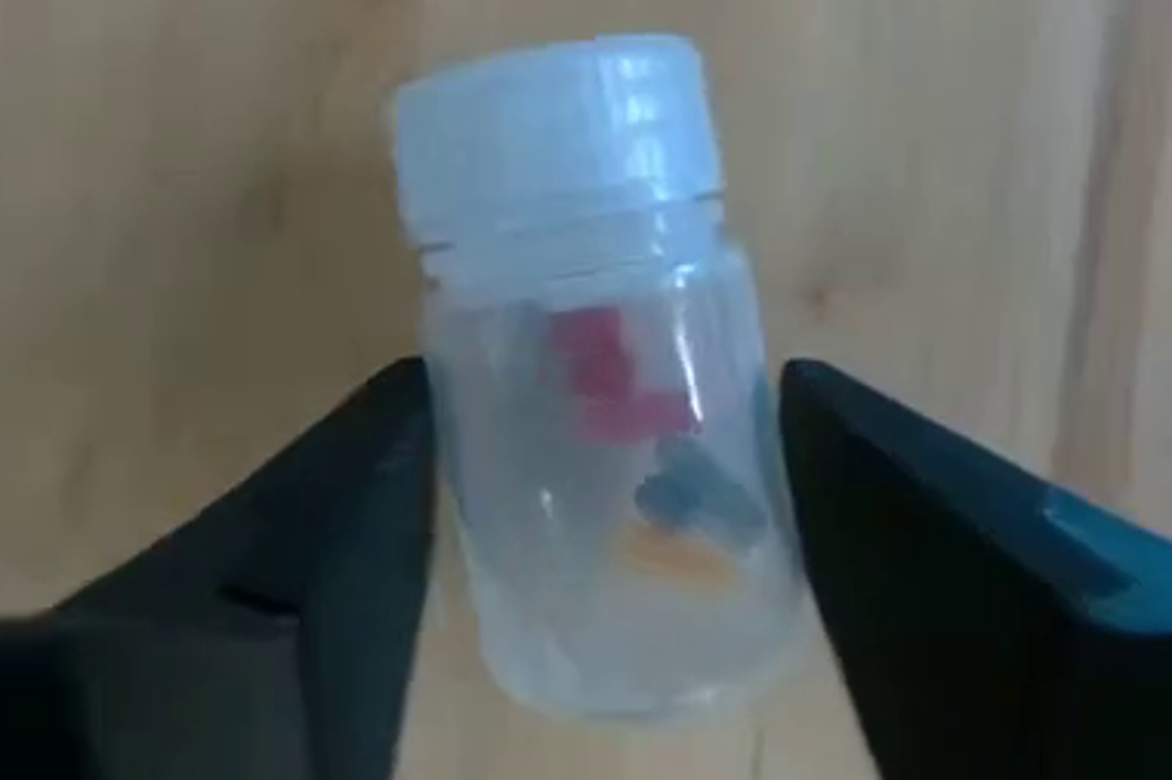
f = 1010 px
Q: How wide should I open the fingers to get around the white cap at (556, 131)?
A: Roughly 1.7 centimetres.
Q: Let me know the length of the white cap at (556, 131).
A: Roughly 3.2 centimetres.
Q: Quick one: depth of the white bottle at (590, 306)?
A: Roughly 9.7 centimetres.
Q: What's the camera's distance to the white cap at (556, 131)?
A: Roughly 9.5 centimetres.
